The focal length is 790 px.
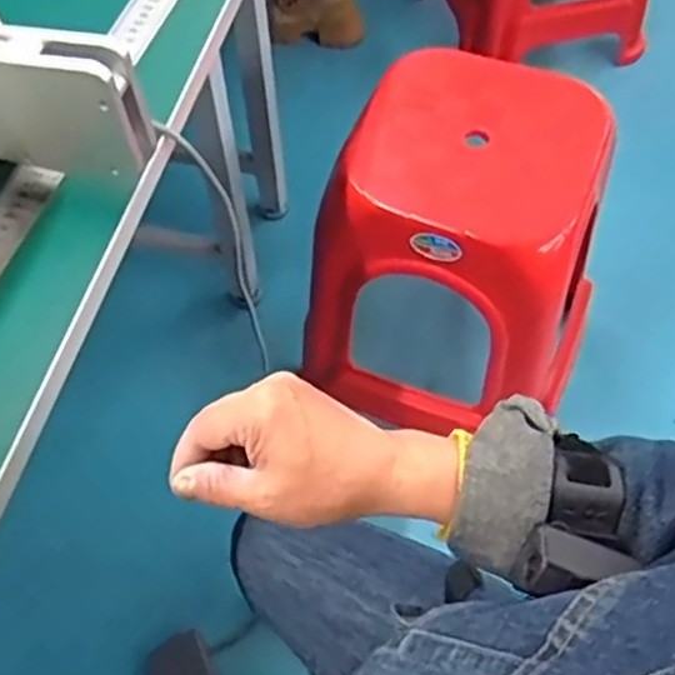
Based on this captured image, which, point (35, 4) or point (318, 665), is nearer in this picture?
point (318, 665)

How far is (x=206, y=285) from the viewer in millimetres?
1368

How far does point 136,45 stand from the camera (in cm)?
65.9

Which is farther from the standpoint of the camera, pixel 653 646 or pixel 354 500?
pixel 354 500

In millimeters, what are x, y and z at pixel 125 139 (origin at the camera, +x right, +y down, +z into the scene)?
(-128, -119, 484)

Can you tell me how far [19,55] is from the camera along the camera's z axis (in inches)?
18.12

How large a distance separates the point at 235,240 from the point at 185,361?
8.79 inches

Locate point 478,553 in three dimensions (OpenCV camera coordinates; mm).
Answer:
(68, 105, 378)

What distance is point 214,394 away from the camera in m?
1.375

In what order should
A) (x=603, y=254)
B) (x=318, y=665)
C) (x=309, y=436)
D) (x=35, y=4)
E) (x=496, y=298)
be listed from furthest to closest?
(x=603, y=254) > (x=35, y=4) > (x=496, y=298) > (x=318, y=665) > (x=309, y=436)

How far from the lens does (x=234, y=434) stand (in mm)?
371

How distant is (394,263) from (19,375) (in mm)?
524

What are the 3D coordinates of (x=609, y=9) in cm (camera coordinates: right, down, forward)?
(57.3, -68.8, 170.1)

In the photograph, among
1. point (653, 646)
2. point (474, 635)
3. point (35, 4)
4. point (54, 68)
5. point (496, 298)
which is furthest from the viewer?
point (35, 4)

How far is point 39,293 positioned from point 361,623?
33.1 cm

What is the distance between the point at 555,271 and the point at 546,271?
18mm

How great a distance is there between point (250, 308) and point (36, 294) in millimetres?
878

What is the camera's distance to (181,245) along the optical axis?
132.8 cm

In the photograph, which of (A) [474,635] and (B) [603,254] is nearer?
(A) [474,635]

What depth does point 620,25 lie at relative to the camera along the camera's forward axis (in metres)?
1.727

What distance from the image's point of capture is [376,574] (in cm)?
59.6

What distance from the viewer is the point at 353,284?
1050mm

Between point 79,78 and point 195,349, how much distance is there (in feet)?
3.041
